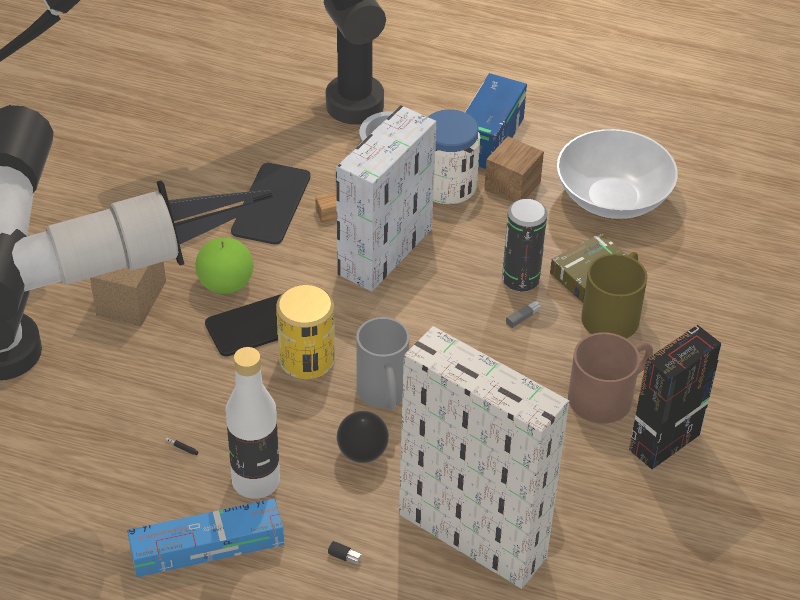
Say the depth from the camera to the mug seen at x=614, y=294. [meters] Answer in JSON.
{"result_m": 2.20}
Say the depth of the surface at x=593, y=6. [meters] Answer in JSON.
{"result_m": 2.77}
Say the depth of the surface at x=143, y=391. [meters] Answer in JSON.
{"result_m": 2.18}
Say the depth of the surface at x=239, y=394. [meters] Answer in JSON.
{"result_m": 1.95}
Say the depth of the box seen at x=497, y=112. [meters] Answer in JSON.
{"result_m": 2.48}
